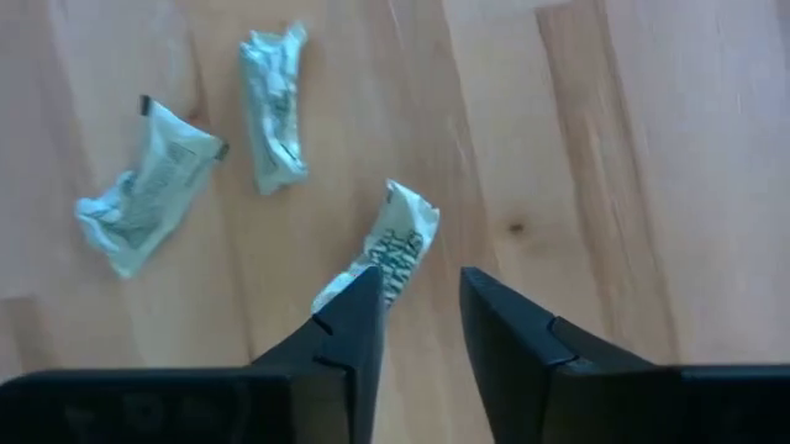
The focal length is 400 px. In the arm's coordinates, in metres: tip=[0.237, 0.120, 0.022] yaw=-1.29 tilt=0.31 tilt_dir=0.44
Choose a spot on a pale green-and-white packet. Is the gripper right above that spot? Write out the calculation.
Pale green-and-white packet: pixel (130, 217)
Spot straight below the gripper: (427, 270)
Offset right in the picture: about -0.098 m
Offset up in the picture: about 0.018 m
Picture right, in the arm's axes = (cos(yaw), sin(yaw)) = (cos(-1.29), sin(-1.29)) = (0.277, -0.961)
Picture up, in the arm's axes = (-sin(yaw), cos(yaw)) = (0.961, 0.277)
Move = offset right * picture right + offset up * picture up = -0.098 * (0.277, -0.961) + 0.018 * (0.961, 0.277) = (-0.010, 0.099) m
Goal = tip + move = (0.237, 0.120) + (-0.010, 0.099) = (0.227, 0.219) m
Distance to move = sqrt((-0.010)^2 + 0.099^2) = 0.100 m
Lined up (within 0.02 m)? 0.100 >= 0.02, so no
